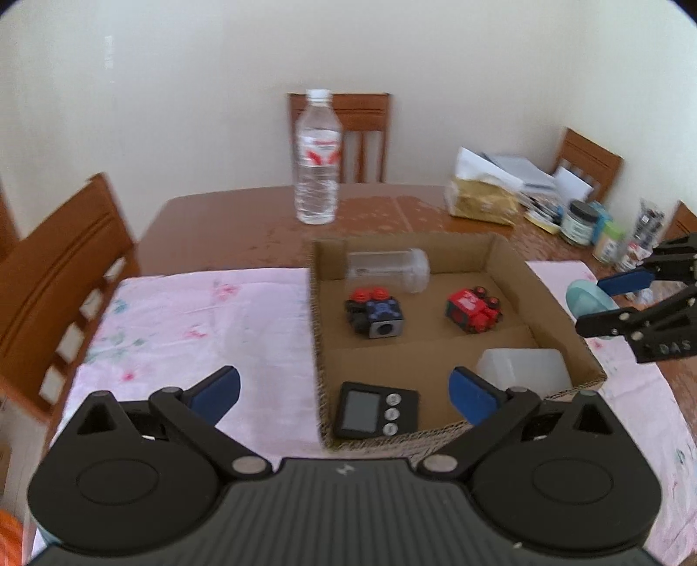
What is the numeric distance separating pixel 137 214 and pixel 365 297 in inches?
53.59

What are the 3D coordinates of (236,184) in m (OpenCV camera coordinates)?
(-0.445, -0.443, 1.229)

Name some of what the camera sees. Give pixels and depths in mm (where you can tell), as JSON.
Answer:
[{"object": "white translucent container", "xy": [523, 370], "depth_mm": 244}, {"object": "red toy", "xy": [473, 311], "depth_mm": 320}, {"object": "open cardboard box", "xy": [553, 305], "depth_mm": 288}, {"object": "clear jar", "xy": [390, 270]}, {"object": "black-and-blue cube toy", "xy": [377, 316], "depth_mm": 311}, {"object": "gold packet", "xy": [482, 198], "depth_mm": 533}]

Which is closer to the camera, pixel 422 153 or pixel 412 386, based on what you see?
pixel 412 386

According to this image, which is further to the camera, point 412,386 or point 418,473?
point 412,386

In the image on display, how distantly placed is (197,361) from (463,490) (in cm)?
30.9

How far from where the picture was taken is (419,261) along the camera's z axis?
350mm

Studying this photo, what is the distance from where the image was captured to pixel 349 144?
115.0cm

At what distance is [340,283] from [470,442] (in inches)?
12.98

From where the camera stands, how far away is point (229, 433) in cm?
24.8

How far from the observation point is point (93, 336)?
12.46 inches

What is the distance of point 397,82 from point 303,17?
441 mm

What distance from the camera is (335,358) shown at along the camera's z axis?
30.0 cm

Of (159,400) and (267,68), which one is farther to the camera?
(267,68)

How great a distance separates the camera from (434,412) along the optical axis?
10.27 inches

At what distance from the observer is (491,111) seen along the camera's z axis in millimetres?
1140

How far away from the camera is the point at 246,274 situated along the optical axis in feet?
1.342

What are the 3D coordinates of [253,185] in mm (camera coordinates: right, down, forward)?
(-373, -438, 1243)
